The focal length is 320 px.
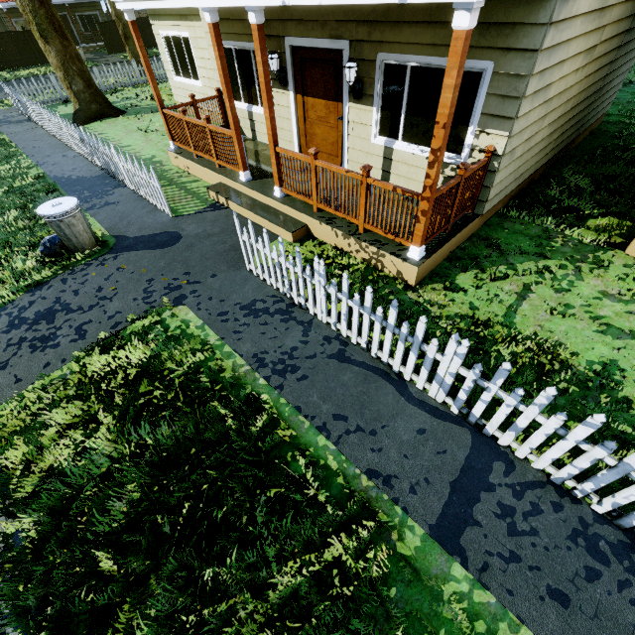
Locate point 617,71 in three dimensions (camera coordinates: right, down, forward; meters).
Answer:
(7.30, -5.97, 7.72)

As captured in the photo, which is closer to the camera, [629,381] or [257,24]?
[629,381]

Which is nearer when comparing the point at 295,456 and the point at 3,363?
the point at 295,456

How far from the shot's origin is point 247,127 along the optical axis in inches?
351

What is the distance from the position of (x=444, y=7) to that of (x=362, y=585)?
6877 mm

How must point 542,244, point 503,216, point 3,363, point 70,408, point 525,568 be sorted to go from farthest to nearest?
point 503,216 > point 542,244 > point 3,363 > point 70,408 > point 525,568

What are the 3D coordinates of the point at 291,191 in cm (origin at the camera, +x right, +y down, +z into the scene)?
(-51, -245, 619)

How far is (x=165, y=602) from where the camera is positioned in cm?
252

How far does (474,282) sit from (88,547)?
5.62 m

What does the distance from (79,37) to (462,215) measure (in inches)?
1649

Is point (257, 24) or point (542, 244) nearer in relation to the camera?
point (257, 24)

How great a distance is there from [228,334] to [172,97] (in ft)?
49.4

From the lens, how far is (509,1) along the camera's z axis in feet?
13.0

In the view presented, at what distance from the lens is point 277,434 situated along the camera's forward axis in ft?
11.3

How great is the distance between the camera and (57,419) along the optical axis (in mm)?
3855

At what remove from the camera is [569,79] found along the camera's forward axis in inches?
212

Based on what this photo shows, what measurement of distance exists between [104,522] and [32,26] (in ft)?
53.2

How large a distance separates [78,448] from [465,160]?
22.4 feet

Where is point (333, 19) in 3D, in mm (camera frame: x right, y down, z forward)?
(288, -5246, 5586)

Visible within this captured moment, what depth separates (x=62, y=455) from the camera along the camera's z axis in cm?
342

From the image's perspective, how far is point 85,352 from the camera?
448 centimetres

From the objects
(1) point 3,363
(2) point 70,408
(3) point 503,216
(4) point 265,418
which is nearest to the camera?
(4) point 265,418

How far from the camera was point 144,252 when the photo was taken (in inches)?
243
